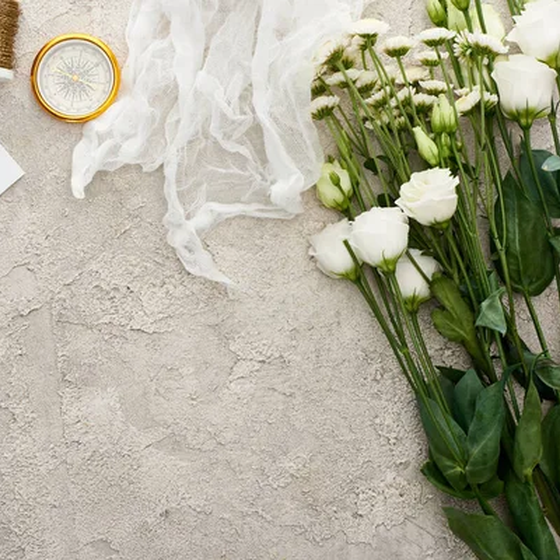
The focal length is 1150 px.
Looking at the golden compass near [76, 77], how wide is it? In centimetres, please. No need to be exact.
I'd put it at 6 centimetres.
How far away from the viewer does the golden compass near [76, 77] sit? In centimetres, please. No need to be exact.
It's roughly 71 centimetres from the lens.
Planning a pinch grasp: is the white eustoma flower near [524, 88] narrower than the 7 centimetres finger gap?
Yes
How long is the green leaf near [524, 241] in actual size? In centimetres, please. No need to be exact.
Somewhere around 7 centimetres.
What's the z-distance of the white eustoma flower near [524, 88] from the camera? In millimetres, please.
The camera is 662 millimetres from the white eustoma flower near [524, 88].
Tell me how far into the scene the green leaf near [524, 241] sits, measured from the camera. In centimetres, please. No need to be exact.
Roughly 68 centimetres from the viewpoint.
